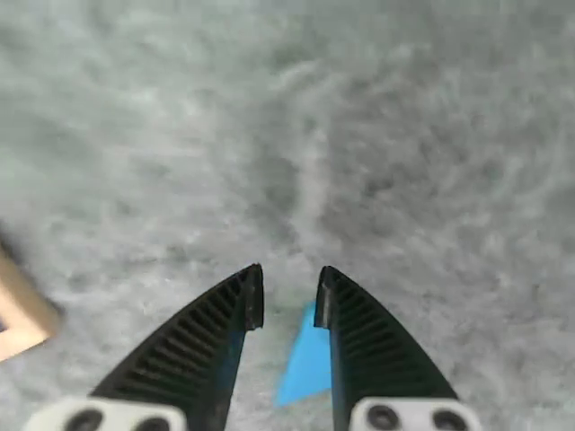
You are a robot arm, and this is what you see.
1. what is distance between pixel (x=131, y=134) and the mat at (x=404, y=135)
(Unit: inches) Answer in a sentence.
distance from pixel (x=131, y=134) to the mat at (x=404, y=135) is roughly 3.1 in
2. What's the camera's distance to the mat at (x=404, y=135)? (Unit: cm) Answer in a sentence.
The mat at (x=404, y=135) appears at a camera distance of 11.6 cm.
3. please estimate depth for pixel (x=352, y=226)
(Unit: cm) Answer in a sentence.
Pixel (x=352, y=226) lies at roughly 13.0 cm from the camera.
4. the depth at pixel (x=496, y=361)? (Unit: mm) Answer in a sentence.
The depth of pixel (x=496, y=361) is 150 mm.
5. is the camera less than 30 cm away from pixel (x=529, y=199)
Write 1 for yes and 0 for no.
1
